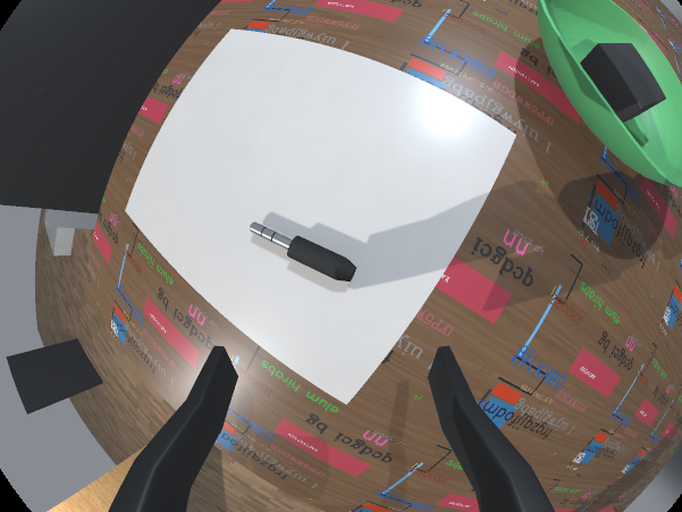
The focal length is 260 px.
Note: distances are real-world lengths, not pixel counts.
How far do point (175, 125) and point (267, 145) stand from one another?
10.6 cm

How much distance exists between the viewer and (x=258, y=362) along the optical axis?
15.8cm

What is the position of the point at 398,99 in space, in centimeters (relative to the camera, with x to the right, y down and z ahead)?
(3.5, -9.5, 13.3)

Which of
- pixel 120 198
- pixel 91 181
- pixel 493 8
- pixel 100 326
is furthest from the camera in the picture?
pixel 100 326

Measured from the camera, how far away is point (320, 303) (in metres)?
0.147

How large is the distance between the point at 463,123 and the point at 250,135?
13.7cm

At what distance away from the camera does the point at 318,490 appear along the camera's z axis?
155 millimetres

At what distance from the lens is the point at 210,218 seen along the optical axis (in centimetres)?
16.1

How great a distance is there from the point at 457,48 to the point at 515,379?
0.741 feet

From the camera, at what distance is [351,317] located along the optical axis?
0.470 ft

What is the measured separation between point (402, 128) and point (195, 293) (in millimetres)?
178

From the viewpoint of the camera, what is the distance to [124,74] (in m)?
0.265

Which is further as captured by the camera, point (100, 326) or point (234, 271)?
point (100, 326)

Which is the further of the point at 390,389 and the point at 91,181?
the point at 91,181

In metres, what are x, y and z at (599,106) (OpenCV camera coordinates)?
(0.129, -0.074, 0.064)

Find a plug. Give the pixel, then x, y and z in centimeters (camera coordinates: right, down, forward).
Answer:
(310, 253), at (-1.6, -0.1, 13.3)

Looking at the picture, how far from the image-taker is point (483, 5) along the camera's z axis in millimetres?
113

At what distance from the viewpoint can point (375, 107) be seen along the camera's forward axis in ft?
0.447
